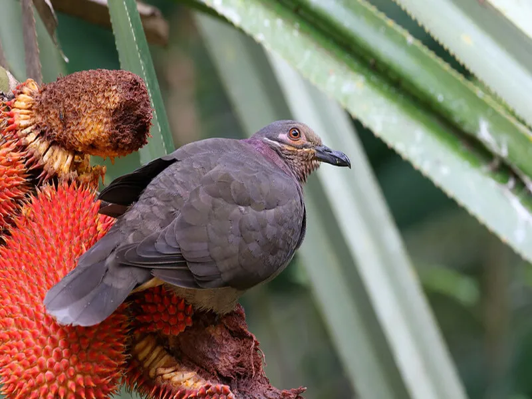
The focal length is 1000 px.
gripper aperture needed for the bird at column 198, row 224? approx. 10.8 centimetres
